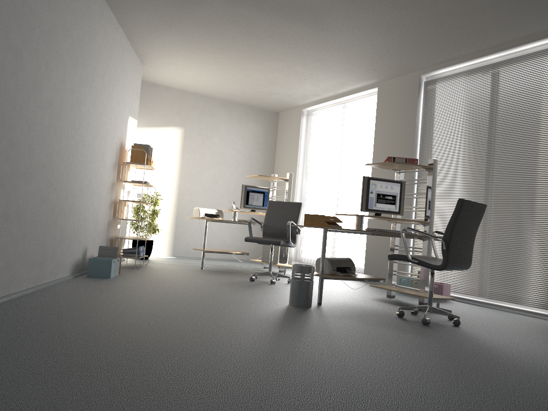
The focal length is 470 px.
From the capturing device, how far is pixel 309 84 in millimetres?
7511

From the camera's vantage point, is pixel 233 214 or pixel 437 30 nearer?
pixel 437 30

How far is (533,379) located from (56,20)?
4.25 meters

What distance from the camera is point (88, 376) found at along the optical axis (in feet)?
6.53

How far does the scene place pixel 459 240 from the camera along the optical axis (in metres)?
3.94

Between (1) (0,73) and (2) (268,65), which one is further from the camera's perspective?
(2) (268,65)

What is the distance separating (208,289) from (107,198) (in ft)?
6.75

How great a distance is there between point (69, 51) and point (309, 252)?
17.8ft

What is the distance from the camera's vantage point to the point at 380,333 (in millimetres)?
3376

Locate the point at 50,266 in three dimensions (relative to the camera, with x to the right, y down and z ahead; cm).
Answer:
(-201, 54, 425)

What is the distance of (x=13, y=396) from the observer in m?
1.72

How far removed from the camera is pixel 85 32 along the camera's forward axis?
463cm

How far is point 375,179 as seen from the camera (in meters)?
5.03

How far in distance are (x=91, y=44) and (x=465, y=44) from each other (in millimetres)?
4139

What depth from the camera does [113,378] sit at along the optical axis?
1998 millimetres

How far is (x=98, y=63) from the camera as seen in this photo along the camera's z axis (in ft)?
16.8

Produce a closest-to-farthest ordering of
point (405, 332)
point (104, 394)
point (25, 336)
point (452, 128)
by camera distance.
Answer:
1. point (104, 394)
2. point (25, 336)
3. point (405, 332)
4. point (452, 128)

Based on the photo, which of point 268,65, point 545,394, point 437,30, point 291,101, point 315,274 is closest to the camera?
point 545,394

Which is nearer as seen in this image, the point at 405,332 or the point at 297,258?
the point at 405,332

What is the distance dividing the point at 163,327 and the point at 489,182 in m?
4.20

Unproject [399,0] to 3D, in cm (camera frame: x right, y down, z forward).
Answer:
(122, -200, 463)

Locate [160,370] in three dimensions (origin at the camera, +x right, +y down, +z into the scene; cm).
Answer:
(-51, 75, 215)

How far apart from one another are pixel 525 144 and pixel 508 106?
1.70ft
